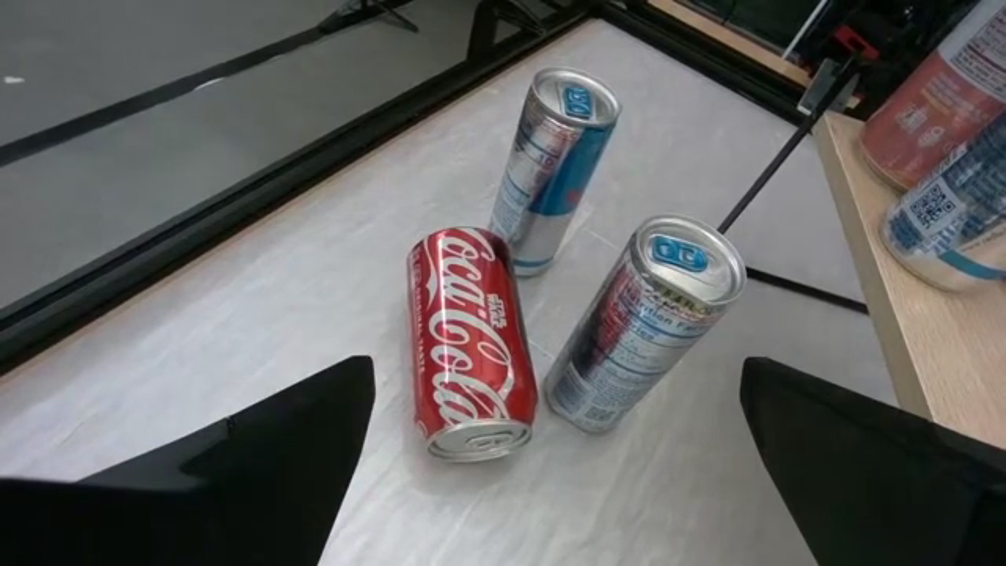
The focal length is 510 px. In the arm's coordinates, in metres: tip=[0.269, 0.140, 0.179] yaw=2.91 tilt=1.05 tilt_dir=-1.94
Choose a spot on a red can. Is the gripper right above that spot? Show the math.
Red can: at (473, 374)
Where the gripper would land: (438, 560)
Gap right in the picture ≈ 0.002 m
Gap up in the picture ≈ 0.067 m
Picture right, in the arm's axes = (cos(yaw), sin(yaw)) = (cos(2.91), sin(2.91)) = (-0.973, 0.230)
Picture up, in the arm's axes = (-sin(yaw), cos(yaw)) = (-0.230, -0.973)
Move = gap right × picture right + gap up × picture up = 0.002 × (-0.973, 0.230) + 0.067 × (-0.230, -0.973) = (-0.017, -0.065) m
Target = tip + move = (0.269, 0.140) + (-0.017, -0.065) = (0.252, 0.075) m
Length of the move = √((-0.017)² + (-0.065)²) = 0.067 m
Lined up (within 0.02 m)? 0.067 ≥ 0.02, so no
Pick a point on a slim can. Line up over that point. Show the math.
Slim can: at (945, 222)
Where the gripper would land: (438, 560)
Gap right in the picture ≈ 0.179 m
Gap up in the picture ≈ 0.100 m
Picture right, in the arm's axes = (cos(yaw), sin(yaw)) = (cos(2.91), sin(2.91)) = (-0.973, 0.230)
Picture up, in the arm's axes = (-sin(yaw), cos(yaw)) = (-0.230, -0.973)
Move = gap right × picture right + gap up × picture up = 0.179 × (-0.973, 0.230) + 0.100 × (-0.230, -0.973) = (-0.197, -0.056) m
Target = tip + move = (0.269, 0.140) + (-0.197, -0.056) = (0.072, 0.084) m
Length of the move = √((-0.197)² + (-0.056)²) = 0.205 m
Lined up already (within 0.02 m)? 0.205 ≥ 0.02, so no
